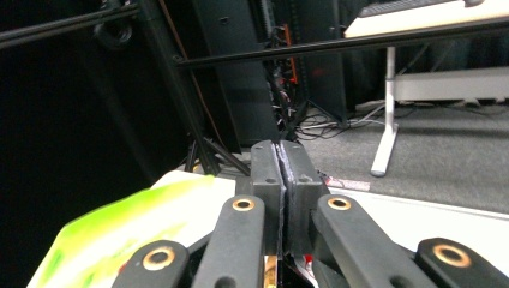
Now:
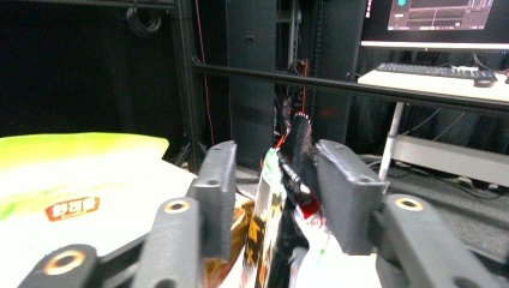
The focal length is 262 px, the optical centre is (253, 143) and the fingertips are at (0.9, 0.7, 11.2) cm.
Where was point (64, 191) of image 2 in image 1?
[131, 249]
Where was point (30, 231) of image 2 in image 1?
out of view
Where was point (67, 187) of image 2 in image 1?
[133, 244]
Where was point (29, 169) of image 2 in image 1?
[96, 242]
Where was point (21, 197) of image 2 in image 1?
[95, 267]
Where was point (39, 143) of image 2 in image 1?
[101, 218]
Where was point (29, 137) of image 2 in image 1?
[91, 215]
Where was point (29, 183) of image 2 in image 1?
[99, 253]
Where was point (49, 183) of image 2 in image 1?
[116, 246]
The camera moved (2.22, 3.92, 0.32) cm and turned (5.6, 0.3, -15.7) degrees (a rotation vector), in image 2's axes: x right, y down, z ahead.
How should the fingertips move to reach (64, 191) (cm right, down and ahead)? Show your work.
Same point in image 1: (131, 249)
Lens distortion: small
Corrected for the turn = (131, 249) rotated by (-5.6, -0.3, 15.7) degrees = (96, 241)
Disparity in y = 241 - 191 = 50 px
Pixels from centre = 241 - 143 = 98 px
Depth = (focal length × move down - pixels from centre × move ahead) / disparity = (262 × 3.92 - 98 × 0.32) / 50 = (1027.04 - 31.36) / 50 = 995.68 / 50 = 19.9 cm
Right of the camera ≈ -14.6 cm
Down from the camera ≈ 3.7 cm
From the fingertips = (right, down, depth) - fingertips = (-14.6, 3.7, 19.9) - (0.9, 0.7, 11.2) = (-15.5, 3.0, 8.7) cm
Would closing now pinch that exact spot? no
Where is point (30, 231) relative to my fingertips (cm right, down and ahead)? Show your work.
Same point in image 1: out of view, so can't triangulate
Estimated depth ≈ 19.8 cm
Right of the camera ≈ -17.1 cm
Down from the camera ≈ 6.7 cm
From the fingertips = (right, down, depth) - fingertips = (-17.1, 6.7, 19.8) - (0.9, 0.7, 11.2) = (-18.0, 6.0, 8.6) cm
Would closing now pinch that exact spot? no
